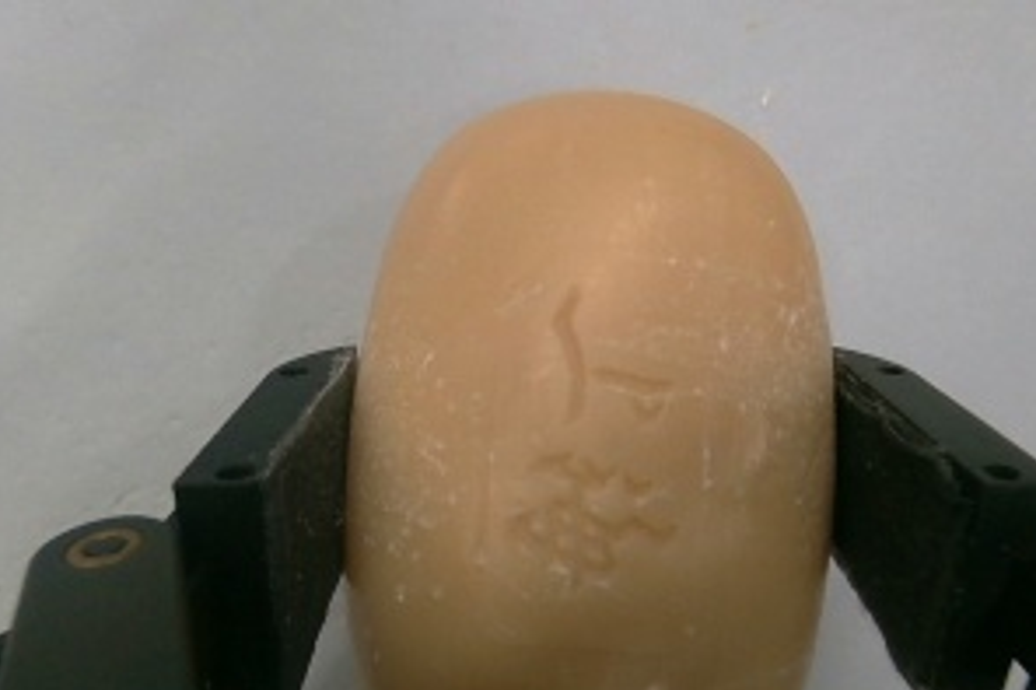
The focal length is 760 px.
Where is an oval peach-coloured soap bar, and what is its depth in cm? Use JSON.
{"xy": [593, 429], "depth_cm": 7.5}
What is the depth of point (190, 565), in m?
0.071
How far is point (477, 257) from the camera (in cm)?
8.1
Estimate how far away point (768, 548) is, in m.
0.079
